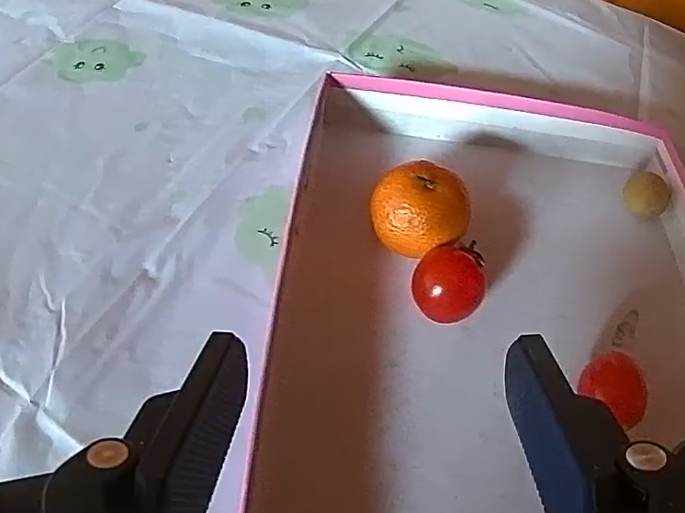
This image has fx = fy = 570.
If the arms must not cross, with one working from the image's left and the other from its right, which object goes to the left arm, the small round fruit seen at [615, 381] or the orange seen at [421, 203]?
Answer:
the orange
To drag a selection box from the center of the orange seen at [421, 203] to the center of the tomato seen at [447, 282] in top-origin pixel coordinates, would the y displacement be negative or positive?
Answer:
positive
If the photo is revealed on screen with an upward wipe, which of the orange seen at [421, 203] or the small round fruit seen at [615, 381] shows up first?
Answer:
the small round fruit
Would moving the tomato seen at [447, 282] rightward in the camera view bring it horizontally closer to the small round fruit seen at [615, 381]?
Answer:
yes
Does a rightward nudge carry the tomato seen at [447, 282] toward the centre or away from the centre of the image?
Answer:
away from the centre
